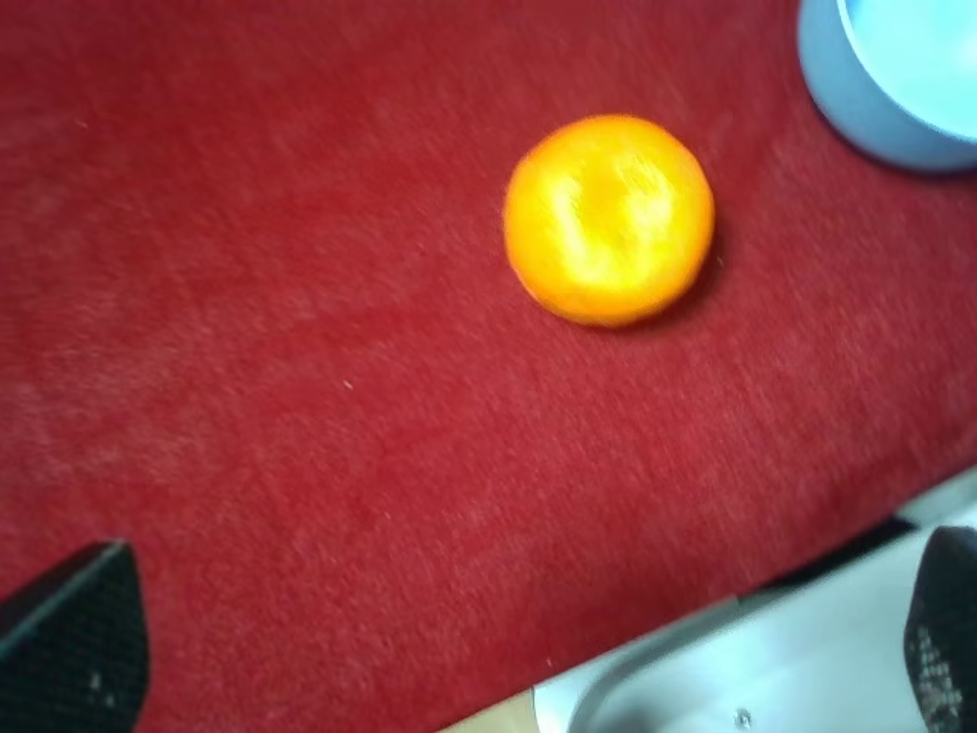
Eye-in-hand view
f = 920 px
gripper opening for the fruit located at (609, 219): 0.072 m
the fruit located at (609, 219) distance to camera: 0.308 m
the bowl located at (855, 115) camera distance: 0.349 m
